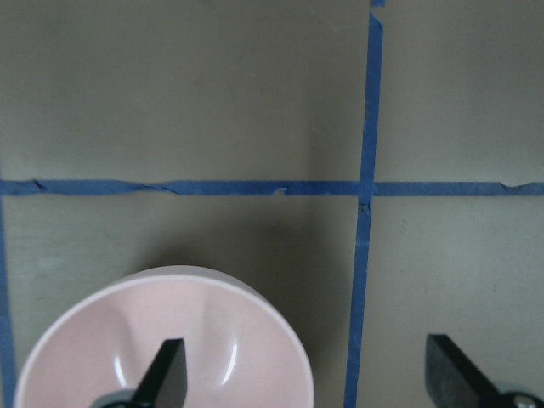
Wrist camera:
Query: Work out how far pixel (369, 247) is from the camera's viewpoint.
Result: 27 centimeters
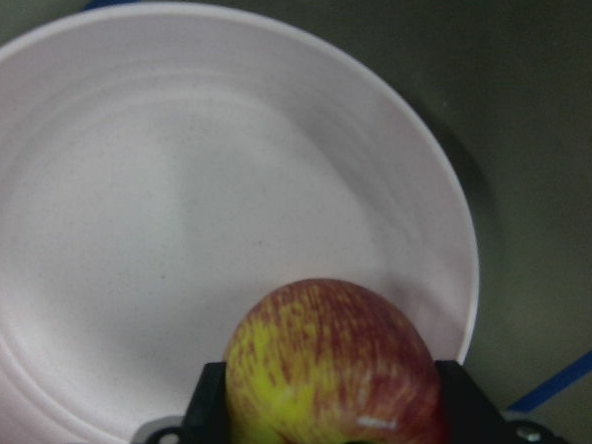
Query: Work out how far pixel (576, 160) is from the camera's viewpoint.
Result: 18 centimeters
